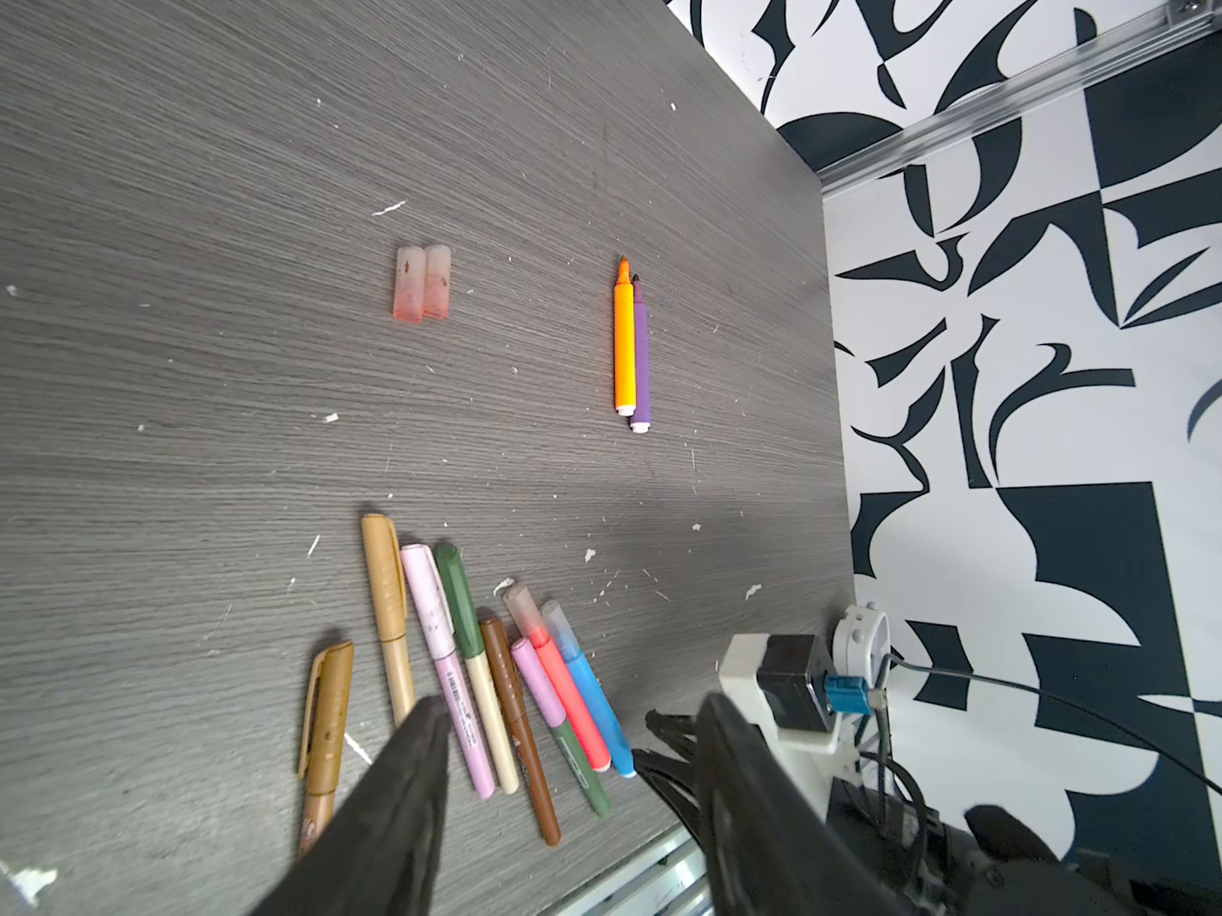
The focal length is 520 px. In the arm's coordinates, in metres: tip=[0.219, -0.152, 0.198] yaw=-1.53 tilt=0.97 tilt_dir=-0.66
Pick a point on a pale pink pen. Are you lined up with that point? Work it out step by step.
Pale pink pen: pixel (419, 562)
Where the gripper would land if it went straight down: (267, 629)
Gap right in the picture ≈ 0.064 m
Gap up in the picture ≈ 0.026 m
Picture right, in the arm's axes = (cos(yaw), sin(yaw)) = (cos(-1.53), sin(-1.53)) = (0.041, -0.999)
Picture up, in the arm's axes = (-sin(yaw), cos(yaw)) = (0.999, 0.041)
Move = gap right × picture right + gap up × picture up = 0.064 × (0.041, -0.999) + 0.026 × (0.999, 0.041) = (0.029, -0.063) m
Goal = tip + move = (0.219, -0.152) + (0.029, -0.063) = (0.248, -0.215) m
Length of the move = √(0.029² + (-0.063)²) = 0.069 m
Lined up (within 0.02 m)? 0.069 ≥ 0.02, so no
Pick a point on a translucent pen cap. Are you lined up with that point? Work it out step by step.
Translucent pen cap: pixel (568, 647)
Where the gripper would land if it went straight down: (267, 629)
Gap right in the picture ≈ 0.170 m
Gap up in the picture ≈ -0.024 m
Picture right, in the arm's axes = (cos(yaw), sin(yaw)) = (cos(-1.53), sin(-1.53)) = (0.041, -0.999)
Picture up, in the arm's axes = (-sin(yaw), cos(yaw)) = (0.999, 0.041)
Move = gap right × picture right + gap up × picture up = 0.170 × (0.041, -0.999) + (-0.024) × (0.999, 0.041) = (-0.017, -0.171) m
Goal = tip + move = (0.219, -0.152) + (-0.017, -0.171) = (0.202, -0.323) m
Length of the move = √((-0.017)² + (-0.171)²) = 0.172 m
Lined up (within 0.02 m)? 0.172 ≥ 0.02, so no
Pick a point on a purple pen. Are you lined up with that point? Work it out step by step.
Purple pen: pixel (640, 421)
Where the gripper would land if it went straight down: (267, 629)
Gap right in the picture ≈ 0.243 m
Gap up in the picture ≈ 0.124 m
Picture right, in the arm's axes = (cos(yaw), sin(yaw)) = (cos(-1.53), sin(-1.53)) = (0.041, -0.999)
Picture up, in the arm's axes = (-sin(yaw), cos(yaw)) = (0.999, 0.041)
Move = gap right × picture right + gap up × picture up = 0.243 × (0.041, -0.999) + 0.124 × (0.999, 0.041) = (0.134, -0.238) m
Goal = tip + move = (0.219, -0.152) + (0.134, -0.238) = (0.353, -0.390) m
Length of the move = √(0.134² + (-0.238)²) = 0.273 m
Lined up (within 0.02 m)? 0.273 ≥ 0.02, so no
